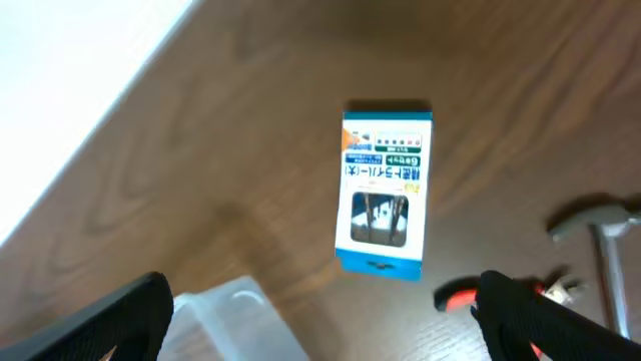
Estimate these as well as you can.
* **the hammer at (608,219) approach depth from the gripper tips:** 125 millimetres.
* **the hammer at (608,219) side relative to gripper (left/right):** Right.
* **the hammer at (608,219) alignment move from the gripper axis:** Right by 205 millimetres and down by 49 millimetres.
